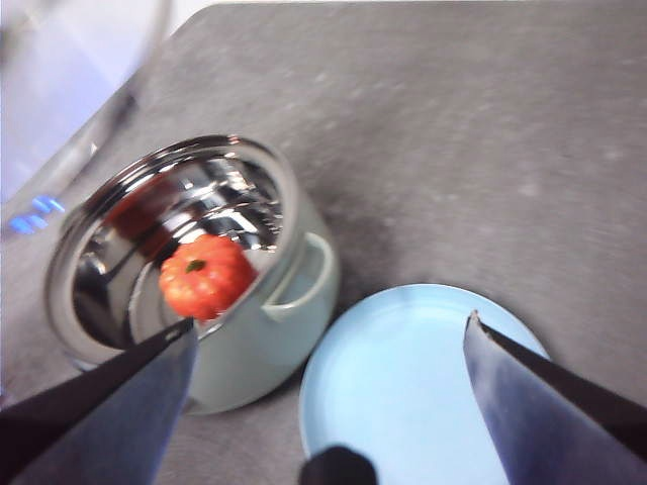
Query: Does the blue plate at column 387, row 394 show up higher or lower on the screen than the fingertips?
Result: Lower
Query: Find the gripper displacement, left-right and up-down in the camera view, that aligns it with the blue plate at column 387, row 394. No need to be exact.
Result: 5 cm to the right, then 19 cm down
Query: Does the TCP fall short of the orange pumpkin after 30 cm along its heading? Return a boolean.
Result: False
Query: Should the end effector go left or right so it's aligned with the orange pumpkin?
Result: Left
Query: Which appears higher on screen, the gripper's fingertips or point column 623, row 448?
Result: The gripper's fingertips
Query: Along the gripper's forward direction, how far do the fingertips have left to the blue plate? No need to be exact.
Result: 20 cm
